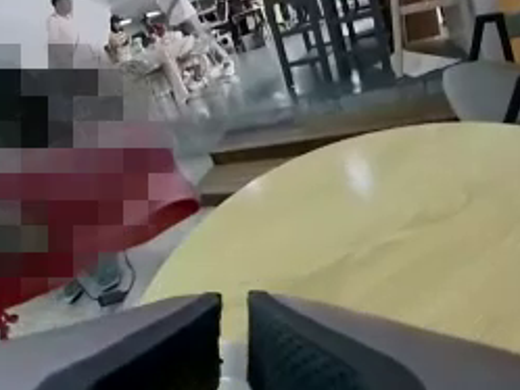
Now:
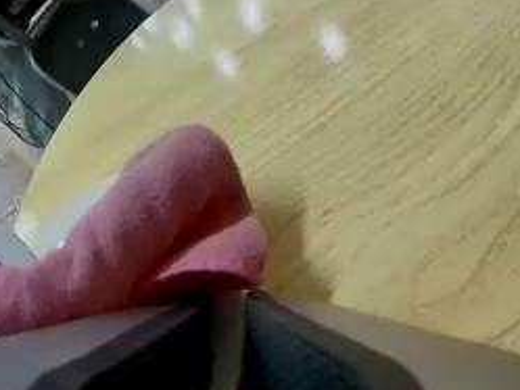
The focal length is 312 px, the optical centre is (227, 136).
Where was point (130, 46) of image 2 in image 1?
[216, 221]
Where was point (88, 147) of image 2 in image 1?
hidden
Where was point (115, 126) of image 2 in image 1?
hidden
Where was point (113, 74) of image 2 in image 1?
[203, 246]
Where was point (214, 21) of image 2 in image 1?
[296, 228]
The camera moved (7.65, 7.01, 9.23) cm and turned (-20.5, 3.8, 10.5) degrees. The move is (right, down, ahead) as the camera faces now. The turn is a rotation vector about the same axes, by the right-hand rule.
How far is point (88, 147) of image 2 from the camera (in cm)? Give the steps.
Match in image 1: hidden, so can't triangulate
Estimated depth ≈ 24.7 cm
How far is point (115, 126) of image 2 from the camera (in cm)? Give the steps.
Match in image 1: hidden, so can't triangulate
Estimated depth ≈ 24.5 cm
